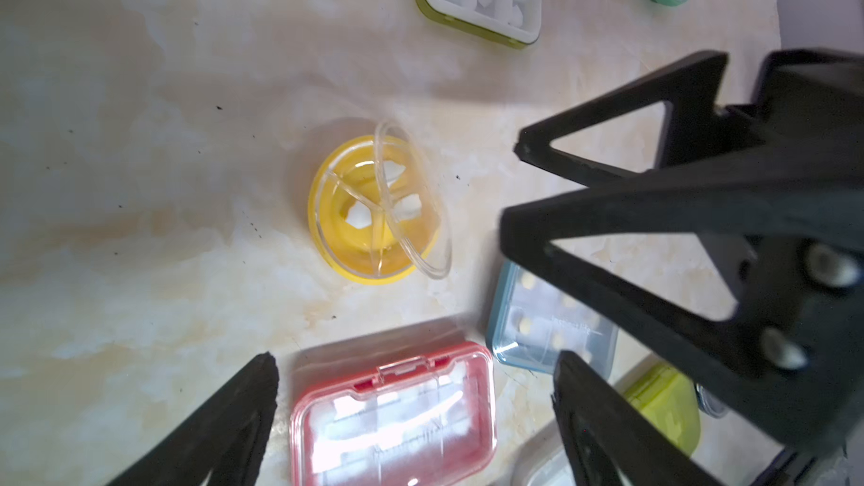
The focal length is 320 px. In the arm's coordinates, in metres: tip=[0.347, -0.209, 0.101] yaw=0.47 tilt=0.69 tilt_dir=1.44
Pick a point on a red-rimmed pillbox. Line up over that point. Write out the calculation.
Red-rimmed pillbox: at (391, 417)
Where the gripper would land: (341, 308)
Error right in the image ≈ 0.026 m
Error up in the image ≈ -0.056 m
Image right, in the arm's axes = (cos(yaw), sin(yaw)) = (cos(0.47), sin(0.47)) = (0.892, 0.453)
Image up, in the arm's axes = (-sin(yaw), cos(yaw)) = (-0.453, 0.892)
Move = error right * image right + error up * image up = 0.026 * (0.892, 0.453) + (-0.056) * (-0.453, 0.892) = (0.049, -0.038) m
Goal = tip + move = (0.347, -0.209) + (0.049, -0.038) = (0.396, -0.247) m
Distance to move = sqrt(0.049^2 + (-0.038)^2) = 0.062 m
Lined up already (within 0.02 m)? 0.062 >= 0.02, so no
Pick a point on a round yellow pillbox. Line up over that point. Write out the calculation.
Round yellow pillbox: at (367, 215)
Where the gripper would land: (341, 308)
Error right in the image ≈ 0.013 m
Error up in the image ≈ 0.048 m
Image right, in the arm's axes = (cos(yaw), sin(yaw)) = (cos(0.47), sin(0.47)) = (0.892, 0.453)
Image up, in the arm's axes = (-sin(yaw), cos(yaw)) = (-0.453, 0.892)
Move = error right * image right + error up * image up = 0.013 * (0.892, 0.453) + 0.048 * (-0.453, 0.892) = (-0.010, 0.049) m
Goal = tip + move = (0.347, -0.209) + (-0.010, 0.049) = (0.337, -0.160) m
Distance to move = sqrt((-0.010)^2 + 0.049^2) = 0.050 m
Lined up already (within 0.02 m)? 0.050 >= 0.02, so no
